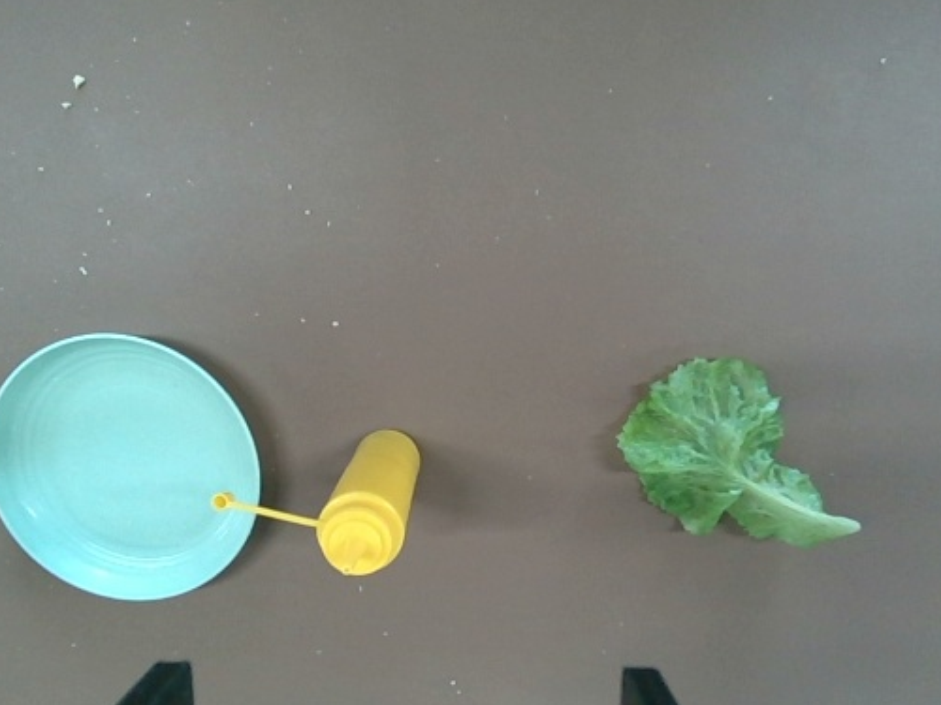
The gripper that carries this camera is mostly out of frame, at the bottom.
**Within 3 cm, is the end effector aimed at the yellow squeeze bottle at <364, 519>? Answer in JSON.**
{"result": false}

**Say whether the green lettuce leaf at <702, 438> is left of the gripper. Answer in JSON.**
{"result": false}

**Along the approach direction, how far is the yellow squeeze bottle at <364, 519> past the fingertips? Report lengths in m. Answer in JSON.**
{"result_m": 0.218}

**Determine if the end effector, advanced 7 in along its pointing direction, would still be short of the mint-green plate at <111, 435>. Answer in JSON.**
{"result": true}

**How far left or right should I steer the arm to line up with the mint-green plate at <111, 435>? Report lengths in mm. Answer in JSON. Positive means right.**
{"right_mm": -241}

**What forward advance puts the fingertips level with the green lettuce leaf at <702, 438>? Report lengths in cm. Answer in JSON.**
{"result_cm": 34.1}

